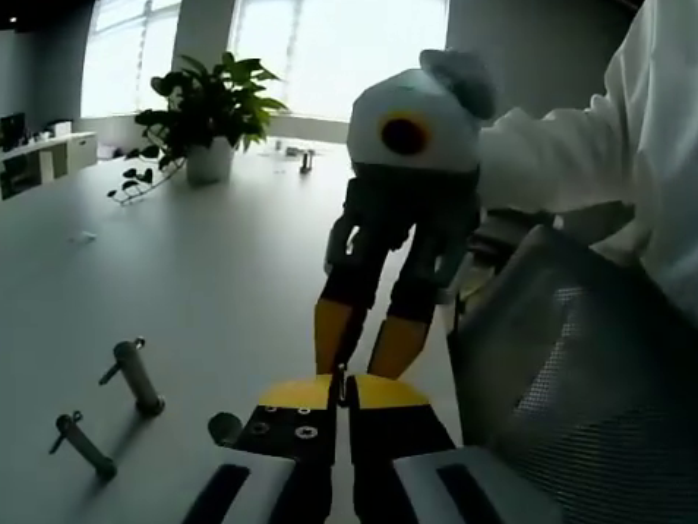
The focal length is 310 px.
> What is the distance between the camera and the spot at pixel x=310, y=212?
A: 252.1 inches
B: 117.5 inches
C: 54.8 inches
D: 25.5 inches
D
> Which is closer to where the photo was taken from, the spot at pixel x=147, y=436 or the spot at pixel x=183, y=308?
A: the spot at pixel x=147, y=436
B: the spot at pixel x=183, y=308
A
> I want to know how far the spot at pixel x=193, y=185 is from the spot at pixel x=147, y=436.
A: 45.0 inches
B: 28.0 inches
B
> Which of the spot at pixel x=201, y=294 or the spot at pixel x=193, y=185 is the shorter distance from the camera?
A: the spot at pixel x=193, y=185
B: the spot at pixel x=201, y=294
B
